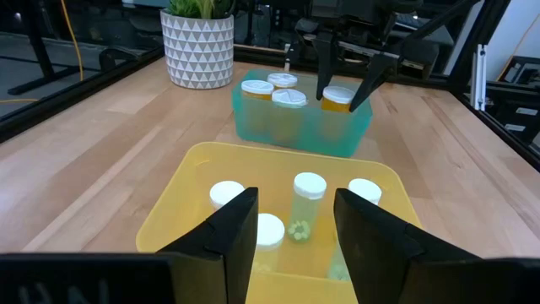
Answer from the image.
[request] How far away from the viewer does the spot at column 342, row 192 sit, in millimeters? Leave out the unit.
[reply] 99
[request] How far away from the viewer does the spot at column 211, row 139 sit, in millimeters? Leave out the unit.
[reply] 388
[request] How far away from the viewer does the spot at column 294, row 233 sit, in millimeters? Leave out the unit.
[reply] 252
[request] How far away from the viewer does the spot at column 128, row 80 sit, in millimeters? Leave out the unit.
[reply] 538
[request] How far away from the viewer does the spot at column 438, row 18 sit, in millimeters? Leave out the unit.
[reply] 592
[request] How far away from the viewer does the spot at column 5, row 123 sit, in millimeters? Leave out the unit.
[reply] 347
